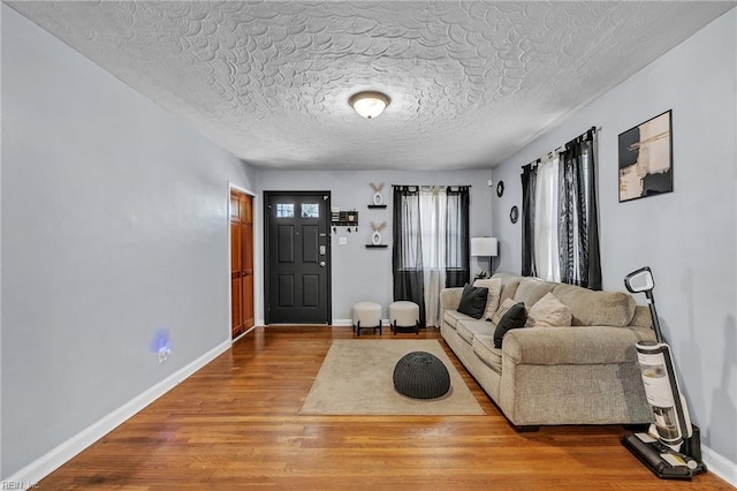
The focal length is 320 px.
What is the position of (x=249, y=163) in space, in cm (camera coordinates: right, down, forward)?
(-179, -124, 486)

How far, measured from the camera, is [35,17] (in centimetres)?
174

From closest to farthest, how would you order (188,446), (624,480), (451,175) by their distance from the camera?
1. (624,480)
2. (188,446)
3. (451,175)

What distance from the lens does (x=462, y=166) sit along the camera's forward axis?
5078 millimetres

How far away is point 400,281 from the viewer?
17.1ft

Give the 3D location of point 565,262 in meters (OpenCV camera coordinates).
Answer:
(1.96, 0.17, 3.21)

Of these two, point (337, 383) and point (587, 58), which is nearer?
point (587, 58)

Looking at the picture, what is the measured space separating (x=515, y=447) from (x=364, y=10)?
2.71 metres

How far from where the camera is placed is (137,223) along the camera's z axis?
257 centimetres

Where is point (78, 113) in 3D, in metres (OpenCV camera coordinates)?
(-1.86, -0.85, 2.08)

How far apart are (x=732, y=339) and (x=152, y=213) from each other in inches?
158

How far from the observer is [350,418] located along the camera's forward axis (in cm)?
243

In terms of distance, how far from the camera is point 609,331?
2223 mm

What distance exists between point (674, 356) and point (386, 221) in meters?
3.77

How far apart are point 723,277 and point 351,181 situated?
4334 mm

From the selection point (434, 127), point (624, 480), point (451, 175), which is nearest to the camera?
point (624, 480)

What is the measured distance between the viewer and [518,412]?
2217mm

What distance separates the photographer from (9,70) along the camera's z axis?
1.69 meters

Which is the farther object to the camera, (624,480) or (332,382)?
(332,382)

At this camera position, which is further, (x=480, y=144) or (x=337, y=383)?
(x=480, y=144)

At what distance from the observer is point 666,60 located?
82.3 inches

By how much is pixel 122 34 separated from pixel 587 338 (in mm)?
3430

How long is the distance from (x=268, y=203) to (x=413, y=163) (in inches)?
95.3
